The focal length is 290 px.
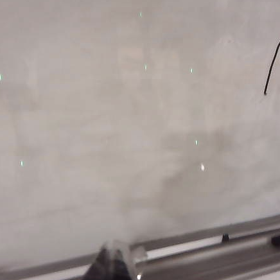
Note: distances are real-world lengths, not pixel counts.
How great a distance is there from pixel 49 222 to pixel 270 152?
13.15 inches

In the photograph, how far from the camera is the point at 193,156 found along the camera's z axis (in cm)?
40.0

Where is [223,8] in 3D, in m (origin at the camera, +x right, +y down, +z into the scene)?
(0.090, -0.142, 0.318)

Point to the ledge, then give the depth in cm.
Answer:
[196,257], 47.5 cm

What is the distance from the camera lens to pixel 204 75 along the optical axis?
0.348m

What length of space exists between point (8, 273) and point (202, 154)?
0.305 m

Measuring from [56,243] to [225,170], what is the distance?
0.853 ft

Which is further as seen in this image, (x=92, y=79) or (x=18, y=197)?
(x=18, y=197)

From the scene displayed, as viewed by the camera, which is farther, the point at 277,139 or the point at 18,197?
the point at 277,139

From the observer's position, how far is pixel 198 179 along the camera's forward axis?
423mm

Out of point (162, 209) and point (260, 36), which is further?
point (162, 209)

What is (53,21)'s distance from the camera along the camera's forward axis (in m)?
0.270

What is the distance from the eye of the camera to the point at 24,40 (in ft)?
0.885

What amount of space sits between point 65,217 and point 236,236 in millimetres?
297

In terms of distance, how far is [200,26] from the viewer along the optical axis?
0.319 meters

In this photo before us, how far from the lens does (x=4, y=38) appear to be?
264 millimetres

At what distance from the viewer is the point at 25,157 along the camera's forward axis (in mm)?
322

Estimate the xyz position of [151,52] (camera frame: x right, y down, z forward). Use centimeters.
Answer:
(1.2, -9.4, 31.4)
